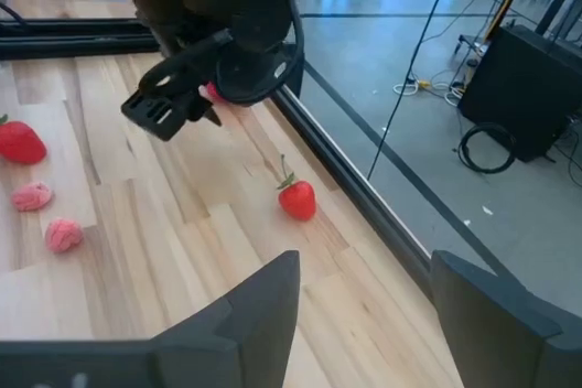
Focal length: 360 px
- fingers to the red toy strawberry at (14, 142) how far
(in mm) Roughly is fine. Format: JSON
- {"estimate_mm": 406}
